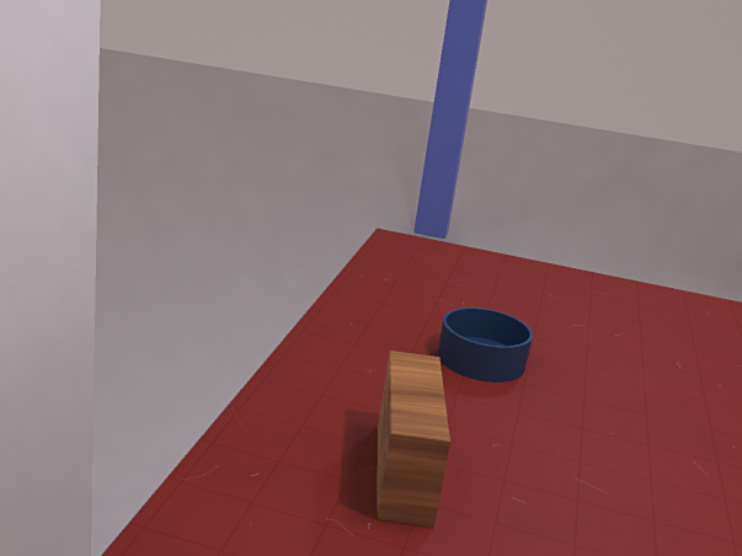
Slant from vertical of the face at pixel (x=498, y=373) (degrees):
1 deg
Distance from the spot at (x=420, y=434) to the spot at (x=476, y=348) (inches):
8 inches
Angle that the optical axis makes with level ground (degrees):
22 deg
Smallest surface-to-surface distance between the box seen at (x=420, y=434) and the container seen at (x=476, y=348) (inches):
4 inches
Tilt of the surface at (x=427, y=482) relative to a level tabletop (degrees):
90 deg
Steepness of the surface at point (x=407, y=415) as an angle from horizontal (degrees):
0 deg
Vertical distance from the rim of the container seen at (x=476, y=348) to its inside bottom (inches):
1 inch
